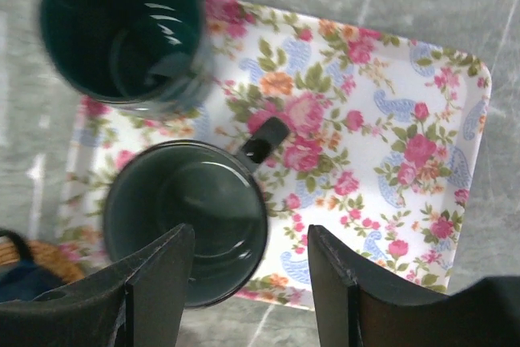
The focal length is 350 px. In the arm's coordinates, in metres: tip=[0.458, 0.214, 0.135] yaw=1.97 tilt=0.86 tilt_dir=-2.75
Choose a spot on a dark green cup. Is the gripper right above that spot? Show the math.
Dark green cup: pixel (126, 42)
Spot straight below the gripper: (256, 209)
Error right in the picture: about -0.095 m
Error up in the picture: about 0.125 m
Picture right, in the arm's axes = (cos(yaw), sin(yaw)) = (cos(1.97), sin(1.97)) = (-0.389, 0.921)
Picture up, in the arm's axes = (-sin(yaw), cos(yaw)) = (-0.921, -0.389)
Move = error right * picture right + error up * picture up = -0.095 * (-0.389, 0.921) + 0.125 * (-0.921, -0.389) = (-0.078, -0.136) m
Goal = tip + move = (0.458, 0.214) + (-0.078, -0.136) = (0.380, 0.078) m
Distance to move = sqrt((-0.078)^2 + (-0.136)^2) = 0.157 m
Lined up (within 0.02 m)? 0.157 >= 0.02, so no
